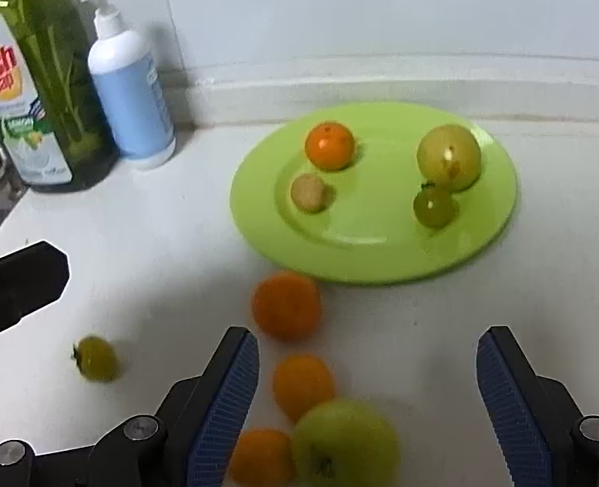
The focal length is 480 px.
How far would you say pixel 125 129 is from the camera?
1.370 ft

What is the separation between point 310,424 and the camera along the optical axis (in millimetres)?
199

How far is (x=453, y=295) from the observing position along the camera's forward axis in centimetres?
29.0

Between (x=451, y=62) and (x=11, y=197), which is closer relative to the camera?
(x=451, y=62)

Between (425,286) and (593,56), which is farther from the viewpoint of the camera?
(593,56)

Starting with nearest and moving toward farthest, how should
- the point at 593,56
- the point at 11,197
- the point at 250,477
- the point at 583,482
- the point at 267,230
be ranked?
the point at 583,482
the point at 250,477
the point at 267,230
the point at 593,56
the point at 11,197

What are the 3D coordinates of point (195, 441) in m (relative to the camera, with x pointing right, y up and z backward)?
(-0.020, -0.036, -0.081)

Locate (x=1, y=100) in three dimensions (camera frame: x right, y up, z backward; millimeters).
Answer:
(-288, 126, -373)

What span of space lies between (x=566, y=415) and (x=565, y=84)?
41.1 centimetres

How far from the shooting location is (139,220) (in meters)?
0.40

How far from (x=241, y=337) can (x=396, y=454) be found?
119mm

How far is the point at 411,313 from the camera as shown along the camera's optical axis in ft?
0.94

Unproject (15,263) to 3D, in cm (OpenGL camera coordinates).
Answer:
(-8.1, -0.7, -11.8)

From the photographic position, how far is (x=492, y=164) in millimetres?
347

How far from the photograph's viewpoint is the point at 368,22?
0.40 metres

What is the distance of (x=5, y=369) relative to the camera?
29.9 cm

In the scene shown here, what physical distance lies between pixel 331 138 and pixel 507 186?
0.470 feet

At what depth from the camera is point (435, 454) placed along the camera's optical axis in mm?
220

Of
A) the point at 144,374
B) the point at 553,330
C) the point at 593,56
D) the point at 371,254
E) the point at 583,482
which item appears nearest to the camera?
the point at 583,482

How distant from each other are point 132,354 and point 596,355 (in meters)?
0.29

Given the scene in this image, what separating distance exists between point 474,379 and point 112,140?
1.322ft

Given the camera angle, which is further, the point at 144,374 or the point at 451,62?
the point at 451,62

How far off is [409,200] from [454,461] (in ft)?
0.66
